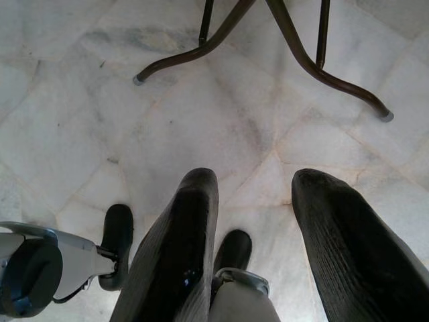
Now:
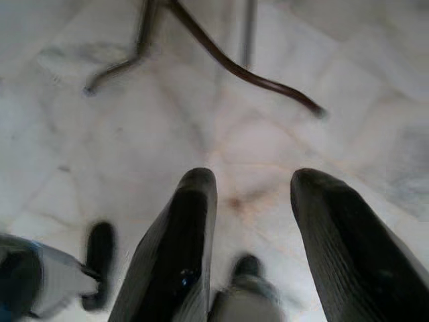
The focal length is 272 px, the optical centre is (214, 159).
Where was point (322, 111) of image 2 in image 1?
[388, 113]
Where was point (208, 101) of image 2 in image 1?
[265, 97]
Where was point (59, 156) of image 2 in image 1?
[107, 147]
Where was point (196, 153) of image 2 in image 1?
[252, 152]
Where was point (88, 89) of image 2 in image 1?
[136, 77]
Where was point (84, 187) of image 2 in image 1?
[135, 181]
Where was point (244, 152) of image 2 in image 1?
[304, 153]
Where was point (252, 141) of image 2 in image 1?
[312, 142]
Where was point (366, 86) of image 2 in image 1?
out of view
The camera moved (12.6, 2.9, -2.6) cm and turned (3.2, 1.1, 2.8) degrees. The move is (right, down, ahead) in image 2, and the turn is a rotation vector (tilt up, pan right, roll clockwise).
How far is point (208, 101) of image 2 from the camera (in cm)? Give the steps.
In image 1: (265, 97)
Lens distortion: small
Corrected for the turn = (265, 97) rotated by (-3.2, -1.1, -2.8) degrees = (256, 111)
Shift in x = 256 - 208 = 48 px
Pixels from centre = 256 - 214 = 42 px
Depth = (focal length * move right - pixels from centre * move ahead) / shift = (272 * 12.6 - 42 * (-2.6)) / 48 = (3427.2 - (-109.2)) / 48 = 3536.4 / 48 = 73.7 cm
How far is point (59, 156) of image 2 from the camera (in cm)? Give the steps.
In image 1: (107, 147)
Lens distortion: small
Corrected for the turn = (107, 147) rotated by (-3.2, -1.1, -2.8) degrees = (101, 168)
Shift in x = 101 - 59 = 42 px
Pixels from centre = 101 - 214 = -113 px
Depth = (focal length * move right - pixels from centre * move ahead) / shift = (272 * 12.6 - (-113) * (-2.6)) / 42 = (3427.2 - 293.8) / 42 = 3133.4 / 42 = 74.6 cm
